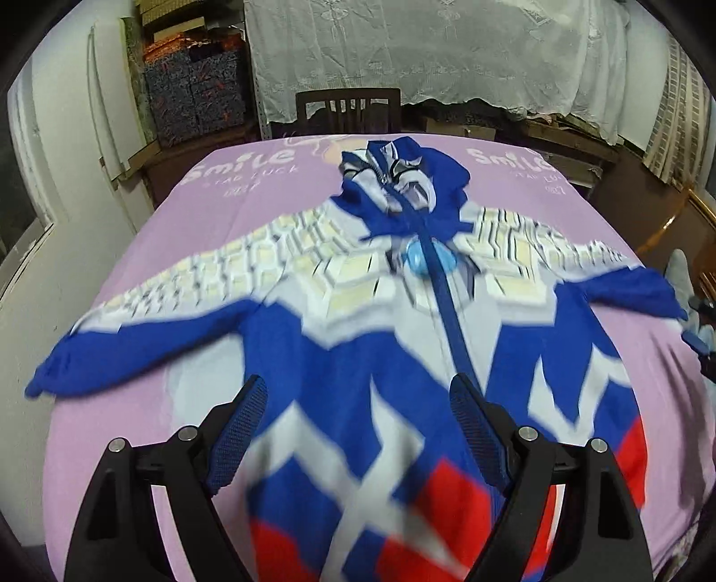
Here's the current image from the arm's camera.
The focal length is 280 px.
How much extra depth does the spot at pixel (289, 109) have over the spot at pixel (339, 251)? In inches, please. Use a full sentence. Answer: In this image, the spot at pixel (289, 109) is behind the spot at pixel (339, 251) by roughly 23.1 inches.
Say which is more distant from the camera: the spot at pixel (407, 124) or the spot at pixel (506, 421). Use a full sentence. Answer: Between the spot at pixel (407, 124) and the spot at pixel (506, 421), the more distant from the lens is the spot at pixel (407, 124).
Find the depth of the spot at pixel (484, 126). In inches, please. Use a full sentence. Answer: From the lens, the spot at pixel (484, 126) is about 39.3 inches away.
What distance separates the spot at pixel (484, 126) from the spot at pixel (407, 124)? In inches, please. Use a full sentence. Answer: Measured point to point, the spot at pixel (484, 126) and the spot at pixel (407, 124) are 14.6 inches apart.
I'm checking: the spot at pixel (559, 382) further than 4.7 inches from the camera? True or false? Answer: true
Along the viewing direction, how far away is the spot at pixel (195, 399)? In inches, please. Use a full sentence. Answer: The spot at pixel (195, 399) appears at a camera distance of 7.0 inches.
